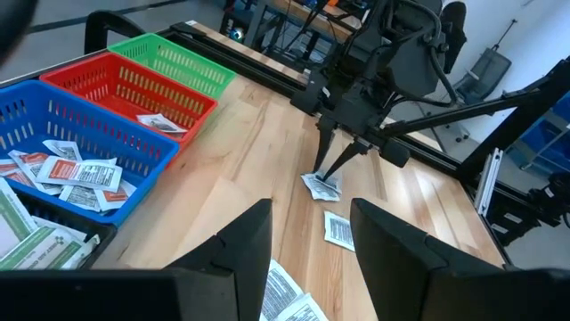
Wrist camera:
Input: Compared with panning left, does panning the camera right carry less or more chance of the blue bin seen at (x=44, y=114) blocking the middle of the view?
Output: less
Input: Would panning the wrist camera slightly right bring the blue bin seen at (x=44, y=114) nearer the image centre?
Output: no
Input: To find the long green-striped packet seen at (x=50, y=250) in a copy of this photo rotated 180 degrees, should you look on the left or right?
Output: right
